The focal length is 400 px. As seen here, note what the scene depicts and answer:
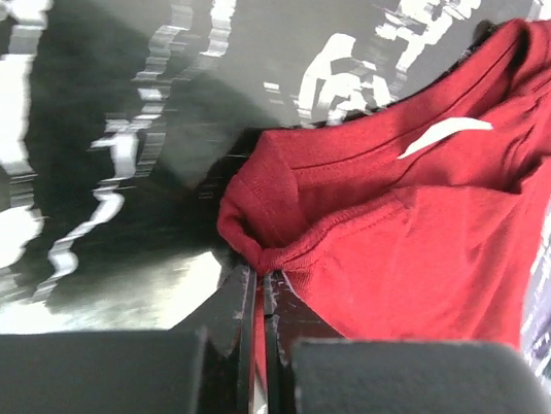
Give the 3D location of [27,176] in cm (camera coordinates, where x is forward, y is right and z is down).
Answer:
(11.1, -7.0, -0.9)

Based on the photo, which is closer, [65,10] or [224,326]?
[224,326]

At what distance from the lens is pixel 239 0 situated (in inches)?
5.13

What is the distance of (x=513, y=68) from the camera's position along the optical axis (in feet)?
0.720

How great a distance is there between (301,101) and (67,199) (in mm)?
90

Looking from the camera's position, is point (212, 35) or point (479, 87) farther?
point (479, 87)

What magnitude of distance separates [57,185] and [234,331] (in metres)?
0.074

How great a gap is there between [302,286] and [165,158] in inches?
2.83

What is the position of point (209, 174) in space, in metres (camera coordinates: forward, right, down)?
(0.144, -0.024, -0.012)

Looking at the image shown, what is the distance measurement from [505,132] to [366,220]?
0.122 metres

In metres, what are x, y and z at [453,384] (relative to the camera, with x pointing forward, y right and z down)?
(0.032, 0.014, 0.014)

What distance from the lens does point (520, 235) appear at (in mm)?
270

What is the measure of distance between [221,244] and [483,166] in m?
0.162

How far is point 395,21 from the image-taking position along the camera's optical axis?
17.2cm

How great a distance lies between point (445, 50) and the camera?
197 millimetres

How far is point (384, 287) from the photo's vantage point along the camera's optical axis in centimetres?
19.9

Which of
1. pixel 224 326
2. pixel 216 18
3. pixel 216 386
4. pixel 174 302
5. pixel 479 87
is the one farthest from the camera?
pixel 479 87

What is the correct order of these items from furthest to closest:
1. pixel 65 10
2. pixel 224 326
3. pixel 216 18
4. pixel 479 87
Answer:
pixel 479 87 > pixel 216 18 > pixel 65 10 > pixel 224 326

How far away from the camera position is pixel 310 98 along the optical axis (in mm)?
159

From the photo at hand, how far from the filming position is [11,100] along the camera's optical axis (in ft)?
0.340

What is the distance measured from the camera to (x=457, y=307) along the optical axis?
9.99 inches

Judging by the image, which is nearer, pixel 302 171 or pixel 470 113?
pixel 302 171

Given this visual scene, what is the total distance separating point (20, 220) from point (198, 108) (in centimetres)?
6.4
